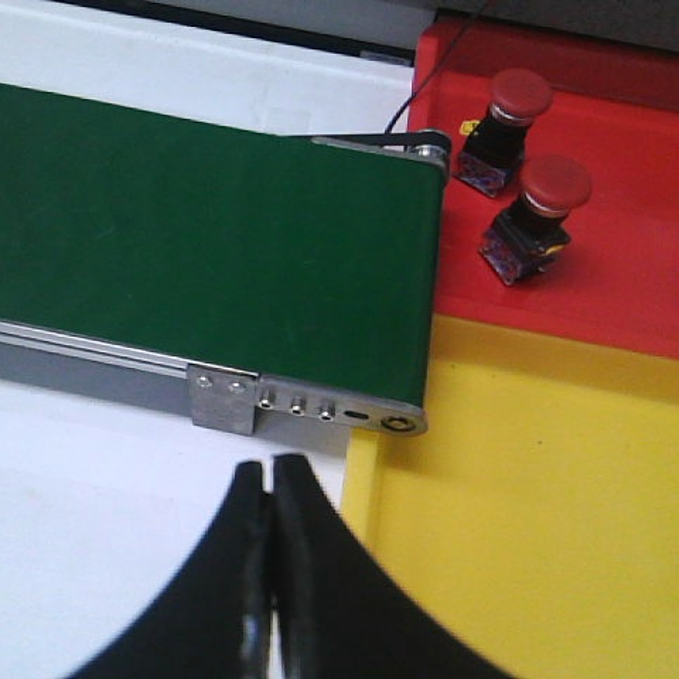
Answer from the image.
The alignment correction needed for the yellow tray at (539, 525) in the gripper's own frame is 135 mm right and 151 mm down.
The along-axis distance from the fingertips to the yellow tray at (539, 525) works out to 202 mm.
